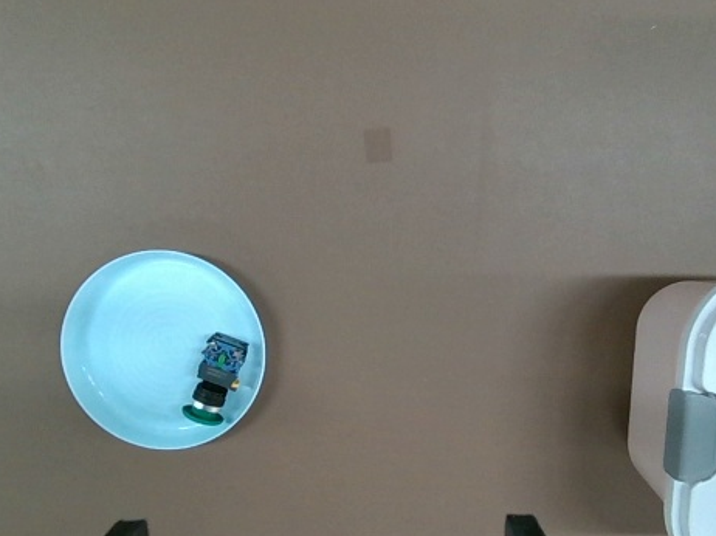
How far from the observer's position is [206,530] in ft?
1.888

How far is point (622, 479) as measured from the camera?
567 millimetres

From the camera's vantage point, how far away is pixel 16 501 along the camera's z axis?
1.884ft

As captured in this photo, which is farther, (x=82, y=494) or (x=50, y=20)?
(x=82, y=494)

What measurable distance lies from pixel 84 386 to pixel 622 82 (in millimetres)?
561

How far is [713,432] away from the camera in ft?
1.316

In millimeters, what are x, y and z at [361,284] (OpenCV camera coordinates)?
(4, 16, 555)

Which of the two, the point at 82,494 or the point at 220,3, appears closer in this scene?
the point at 220,3

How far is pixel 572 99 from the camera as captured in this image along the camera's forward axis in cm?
53.9

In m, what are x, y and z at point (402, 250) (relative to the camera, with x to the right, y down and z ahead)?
(0.041, -0.016, 0.552)

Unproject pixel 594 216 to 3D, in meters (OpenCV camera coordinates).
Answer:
(0.216, -0.047, 0.547)

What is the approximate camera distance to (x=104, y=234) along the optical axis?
21.77 inches

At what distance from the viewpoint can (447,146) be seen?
543 mm

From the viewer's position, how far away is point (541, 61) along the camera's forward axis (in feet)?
1.761

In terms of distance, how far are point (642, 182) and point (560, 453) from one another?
10.45 inches

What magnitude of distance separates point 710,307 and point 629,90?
23.1 cm

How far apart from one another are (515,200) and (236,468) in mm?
365

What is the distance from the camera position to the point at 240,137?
0.544 m

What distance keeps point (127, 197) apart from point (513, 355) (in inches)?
15.10

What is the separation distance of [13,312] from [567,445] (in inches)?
21.22
